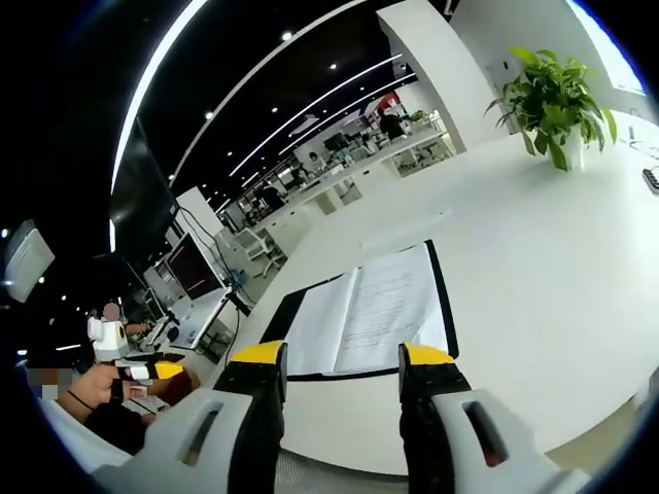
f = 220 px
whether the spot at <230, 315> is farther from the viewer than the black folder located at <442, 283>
Yes
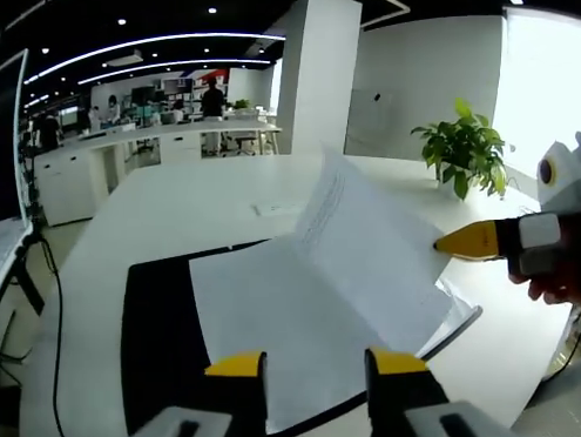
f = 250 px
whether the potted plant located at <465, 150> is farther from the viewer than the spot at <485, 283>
Yes
